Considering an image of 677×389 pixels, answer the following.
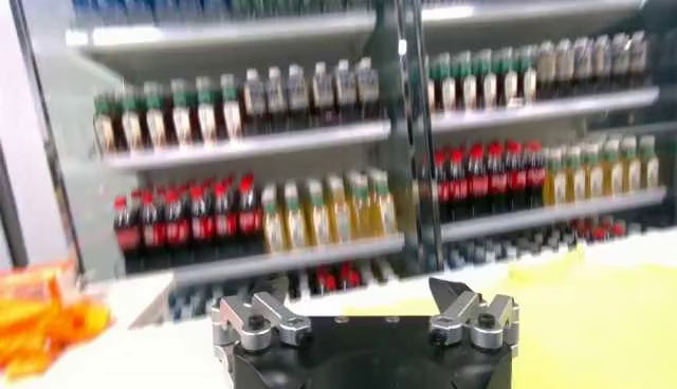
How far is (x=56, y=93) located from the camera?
88.3 cm

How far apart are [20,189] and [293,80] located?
1.398 meters

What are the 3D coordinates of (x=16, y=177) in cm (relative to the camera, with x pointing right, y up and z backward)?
(-138.6, 9.8, -148.6)

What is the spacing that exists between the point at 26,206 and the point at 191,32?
4.165 feet

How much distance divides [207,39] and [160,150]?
308mm

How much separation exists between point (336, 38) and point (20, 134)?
1.427 m

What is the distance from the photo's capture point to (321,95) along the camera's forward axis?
3.156 ft

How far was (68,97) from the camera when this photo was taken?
3.042 feet

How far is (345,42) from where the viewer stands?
104.0cm

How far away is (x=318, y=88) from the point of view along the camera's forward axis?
0.962 m

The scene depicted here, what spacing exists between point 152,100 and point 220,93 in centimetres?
16.5

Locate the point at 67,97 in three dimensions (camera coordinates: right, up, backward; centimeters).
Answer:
(-72.5, 27.2, -92.2)

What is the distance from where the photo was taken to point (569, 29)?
1132 millimetres

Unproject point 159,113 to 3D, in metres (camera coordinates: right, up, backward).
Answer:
(-0.447, 0.215, -0.863)

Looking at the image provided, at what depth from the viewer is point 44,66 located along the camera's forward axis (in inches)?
33.38

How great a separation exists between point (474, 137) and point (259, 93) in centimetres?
70.5

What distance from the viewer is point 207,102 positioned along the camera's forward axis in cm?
89.7

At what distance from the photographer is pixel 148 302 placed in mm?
478
